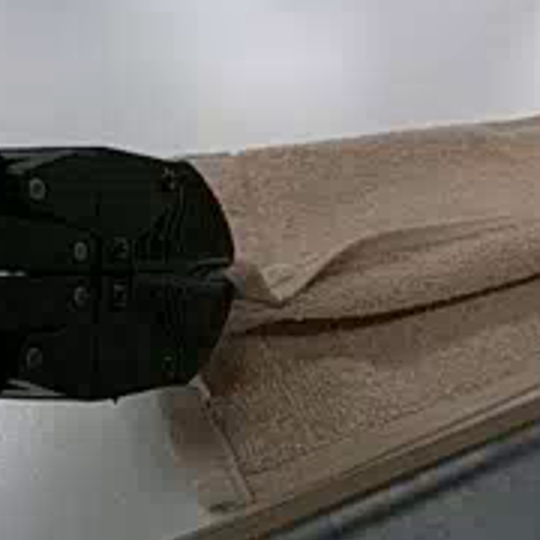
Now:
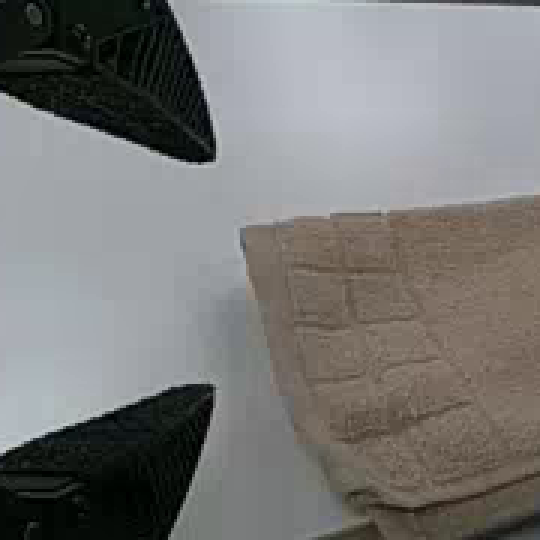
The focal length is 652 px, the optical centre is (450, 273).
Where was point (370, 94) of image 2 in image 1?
[242, 39]
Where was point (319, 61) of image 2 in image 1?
[185, 4]
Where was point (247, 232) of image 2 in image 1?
hidden
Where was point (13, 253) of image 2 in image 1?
out of view
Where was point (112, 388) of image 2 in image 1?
out of view
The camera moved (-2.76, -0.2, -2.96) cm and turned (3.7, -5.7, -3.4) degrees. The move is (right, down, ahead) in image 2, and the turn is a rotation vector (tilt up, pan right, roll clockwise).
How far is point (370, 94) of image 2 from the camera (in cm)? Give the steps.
Match in image 1: (242, 39)
Lens distortion: small
With the camera's turn undone = (242, 39) rotated by (-3.7, 5.7, 3.4) degrees = (327, 81)
Disparity in x = 327 - 370 = -43 px
Pixels from centre = 327 - 450 = -123 px
Depth = (focal length * move right - pixels from centre * move ahead) / disparity = (652 * (-2.76) - (-123) * (-2.96)) / (-43) = (-1799.52 - 364.08) / (-43) = -2163.6 / (-43) = 50.3 cm
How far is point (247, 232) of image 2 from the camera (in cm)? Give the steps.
Match in image 1: hidden, so can't triangulate
Estimated depth ≈ 30.1 cm
